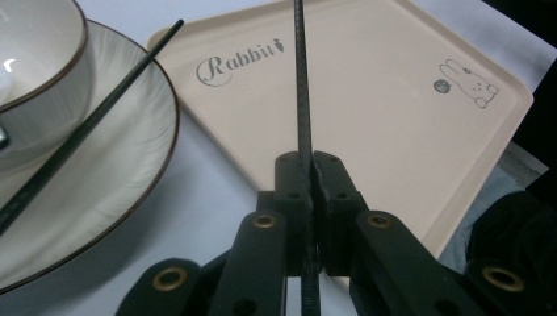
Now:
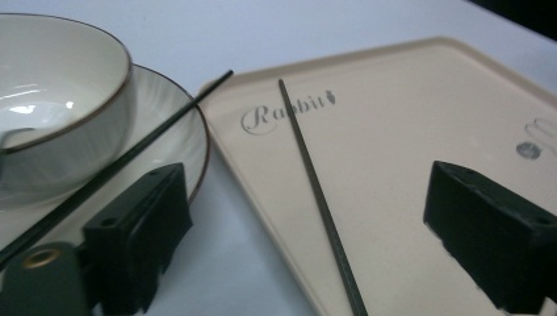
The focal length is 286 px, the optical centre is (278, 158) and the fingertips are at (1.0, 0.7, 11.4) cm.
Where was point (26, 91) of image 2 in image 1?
out of view
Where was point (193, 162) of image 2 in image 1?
[161, 117]
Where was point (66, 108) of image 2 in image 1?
[6, 72]
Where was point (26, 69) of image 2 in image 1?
out of view
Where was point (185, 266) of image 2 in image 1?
[173, 212]
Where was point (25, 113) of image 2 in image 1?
out of view
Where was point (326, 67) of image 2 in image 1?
[270, 14]
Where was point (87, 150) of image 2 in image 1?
[63, 110]
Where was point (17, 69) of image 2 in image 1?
out of view
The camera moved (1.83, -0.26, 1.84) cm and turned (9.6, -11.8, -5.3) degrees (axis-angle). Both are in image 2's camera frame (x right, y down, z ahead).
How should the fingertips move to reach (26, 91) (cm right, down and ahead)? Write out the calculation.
In image 1: out of view, so can't triangulate
Depth: about 16.7 cm
Right of the camera: about -14.9 cm
Down from the camera: about -3.9 cm
From the fingertips = (right, down, depth) - fingertips = (-14.9, -3.9, 16.7) - (1.0, 0.7, 11.4) = (-15.9, -4.6, 5.3) cm
Between the fingers? no
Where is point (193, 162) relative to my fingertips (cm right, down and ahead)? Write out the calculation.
In image 1: (161, 117)
Lens distortion: small
Without the rotation = (161, 117) rotated by (-9.6, 11.8, 5.3) degrees = (228, 159)
Parallax in x = 228 - 193 = 35 px
Pixels from centre = 228 - 278 = -50 px
Depth = (focal length * move right - pixels from centre * move ahead) / parallax = (286 * 1.83 - (-50) * 1.84) / 35 = (523.38 - (-92)) / 35 = 615.38 / 35 = 17.6 cm
Right of the camera = (x - centre x) * depth / focal length = (193 - 278) * 17.6 / 286 = -5.2 cm
Down from the camera = (y - centre y) * depth / focal length = (162 - 158) * 17.6 / 286 = 0.2 cm
From the fingertips = (right, down, depth) - fingertips = (-5.2, 0.2, 17.6) - (1.0, 0.7, 11.4) = (-6.2, -0.5, 6.2) cm
Between the fingers? no
